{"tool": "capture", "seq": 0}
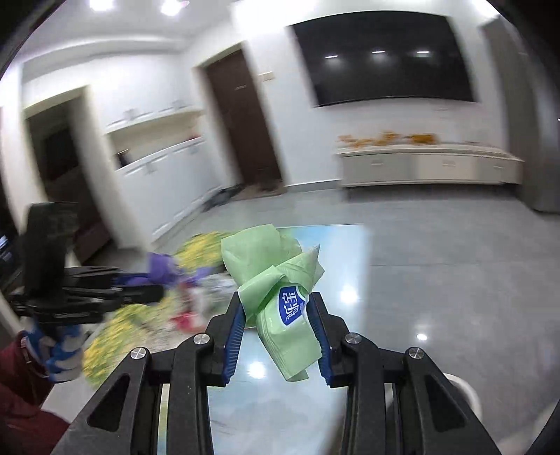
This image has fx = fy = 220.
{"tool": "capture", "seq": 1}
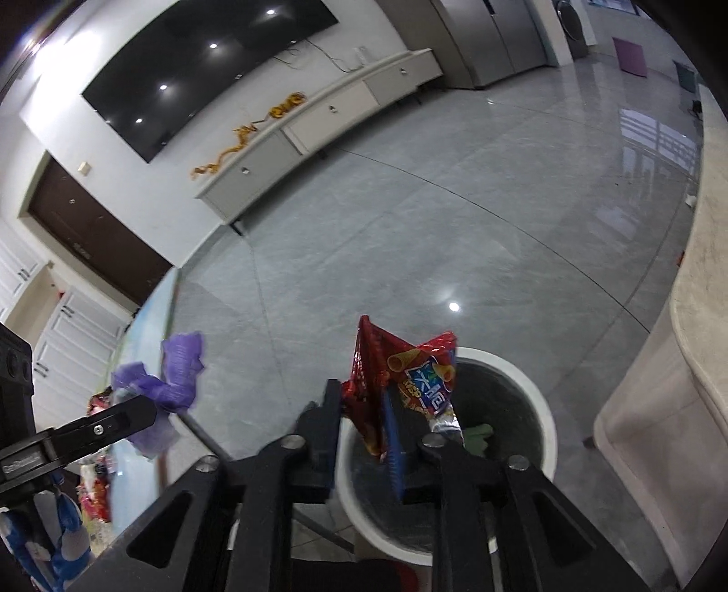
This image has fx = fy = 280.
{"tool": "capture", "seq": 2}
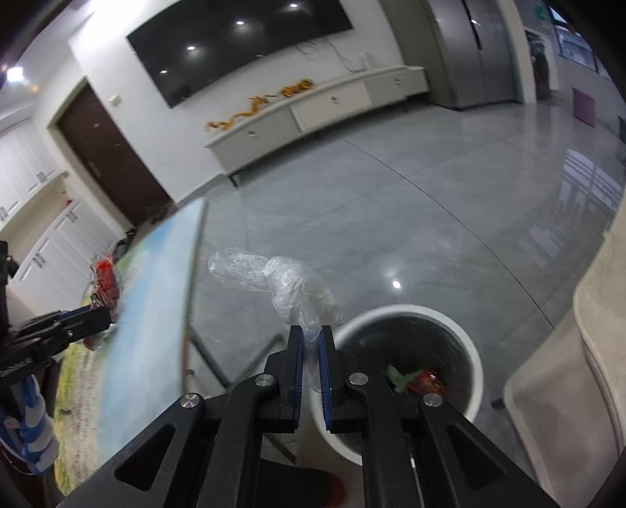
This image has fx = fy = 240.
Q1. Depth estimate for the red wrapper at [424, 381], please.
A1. 0.41 metres.

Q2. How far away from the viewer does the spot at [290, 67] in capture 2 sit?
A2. 1.37 metres.

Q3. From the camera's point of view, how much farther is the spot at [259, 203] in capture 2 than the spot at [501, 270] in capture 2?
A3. 0.78 metres.

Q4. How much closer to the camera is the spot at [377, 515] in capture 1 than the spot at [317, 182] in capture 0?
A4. 1.85 metres.

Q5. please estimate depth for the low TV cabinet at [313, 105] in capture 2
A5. 1.42 metres.

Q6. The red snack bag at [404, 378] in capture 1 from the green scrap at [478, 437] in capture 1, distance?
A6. 0.36 metres.

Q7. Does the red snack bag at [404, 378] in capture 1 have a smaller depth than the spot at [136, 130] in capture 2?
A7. Yes.

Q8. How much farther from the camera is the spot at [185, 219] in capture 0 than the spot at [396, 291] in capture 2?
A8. 1.74 metres.

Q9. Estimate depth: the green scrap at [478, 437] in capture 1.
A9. 0.39 metres.

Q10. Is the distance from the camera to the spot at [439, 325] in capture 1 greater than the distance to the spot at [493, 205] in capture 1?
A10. No.

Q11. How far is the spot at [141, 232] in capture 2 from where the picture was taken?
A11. 2.26 metres.

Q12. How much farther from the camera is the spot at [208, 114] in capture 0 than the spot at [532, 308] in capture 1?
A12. 1.92 metres.

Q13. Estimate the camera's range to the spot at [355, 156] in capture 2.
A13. 1.31 metres.

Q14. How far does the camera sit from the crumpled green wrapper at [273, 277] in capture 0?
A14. 0.11 metres.

